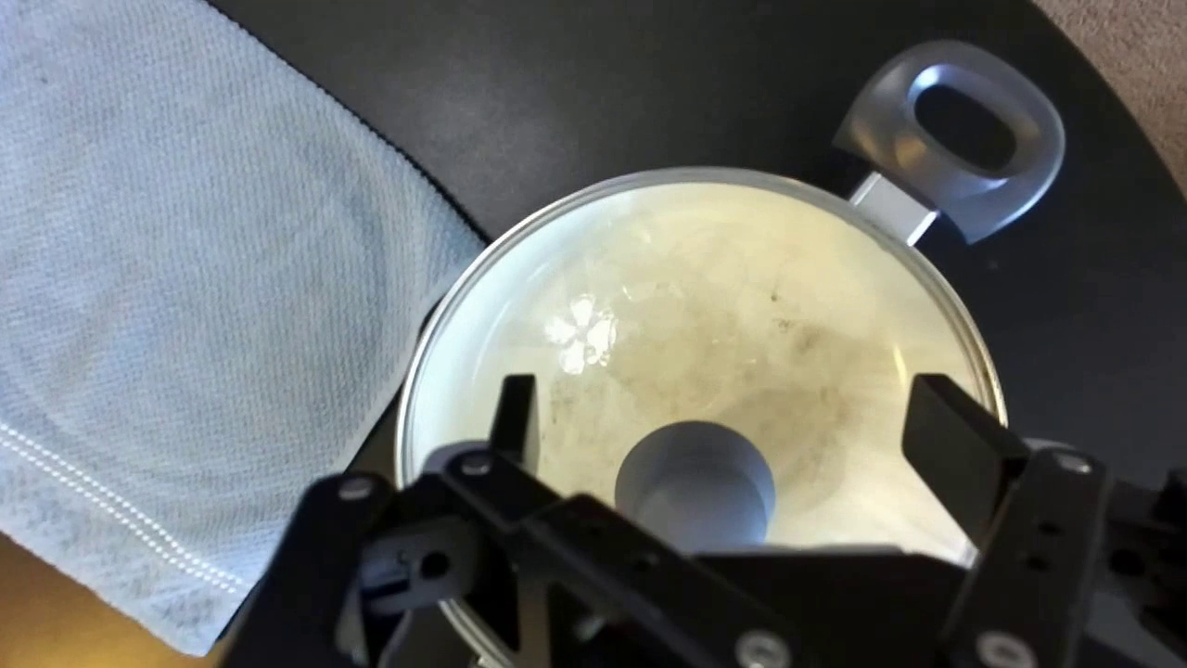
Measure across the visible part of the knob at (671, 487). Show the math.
Real size ≈ 6.3 cm
Edge pixels: (615, 487), (774, 487)
Size in the image = 774 - 615 = 159 px
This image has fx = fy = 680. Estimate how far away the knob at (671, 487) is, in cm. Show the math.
Depth = focal length × real size / size in the image = 680 × 6.3 / 159 = 26.9 cm
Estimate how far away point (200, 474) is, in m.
0.405
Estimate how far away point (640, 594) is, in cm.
8.0
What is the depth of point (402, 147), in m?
0.361
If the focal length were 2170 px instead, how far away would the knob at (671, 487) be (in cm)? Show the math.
Depth = focal length × real size / size in the image = 2170 × 6.3 / 159 = 86.0 cm
